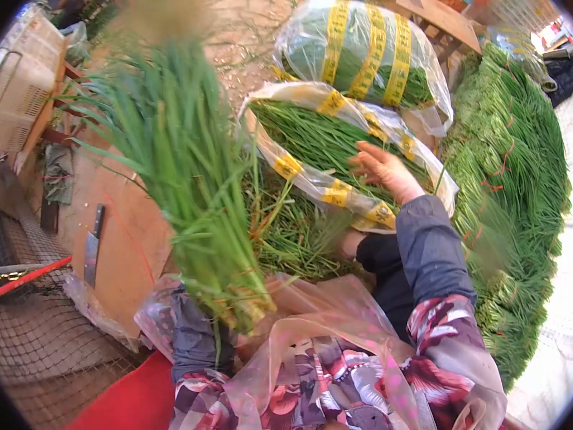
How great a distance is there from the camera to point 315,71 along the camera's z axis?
57.7 centimetres

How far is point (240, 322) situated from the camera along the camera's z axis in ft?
0.881

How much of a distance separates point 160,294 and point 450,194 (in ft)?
2.182

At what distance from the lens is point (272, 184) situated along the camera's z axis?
687mm

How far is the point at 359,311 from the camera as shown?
41.5cm

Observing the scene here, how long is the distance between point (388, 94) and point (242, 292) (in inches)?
28.94

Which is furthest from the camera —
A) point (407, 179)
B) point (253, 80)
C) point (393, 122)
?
point (253, 80)

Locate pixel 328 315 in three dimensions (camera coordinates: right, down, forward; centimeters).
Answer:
(8.1, 19.4, 38.7)

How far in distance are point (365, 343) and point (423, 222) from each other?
0.653 ft

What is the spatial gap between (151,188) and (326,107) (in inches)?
22.38

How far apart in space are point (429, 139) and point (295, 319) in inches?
34.57

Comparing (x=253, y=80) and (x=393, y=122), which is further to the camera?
(x=253, y=80)

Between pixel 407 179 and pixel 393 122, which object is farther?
pixel 393 122

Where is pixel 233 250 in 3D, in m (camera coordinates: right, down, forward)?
(-0.063, 0.042, 0.252)

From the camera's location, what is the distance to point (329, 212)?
62.9cm

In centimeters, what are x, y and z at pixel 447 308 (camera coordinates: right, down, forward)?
(21.7, 12.7, 21.9)

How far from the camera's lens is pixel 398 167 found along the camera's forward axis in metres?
0.328

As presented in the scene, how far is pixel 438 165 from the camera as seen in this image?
44.6cm

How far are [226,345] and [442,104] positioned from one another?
0.837 meters

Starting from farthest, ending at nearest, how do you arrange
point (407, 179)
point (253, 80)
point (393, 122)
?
point (253, 80) → point (393, 122) → point (407, 179)

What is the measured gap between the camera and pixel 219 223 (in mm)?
240

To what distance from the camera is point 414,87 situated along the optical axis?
0.552 metres

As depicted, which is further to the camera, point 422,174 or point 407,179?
point 422,174
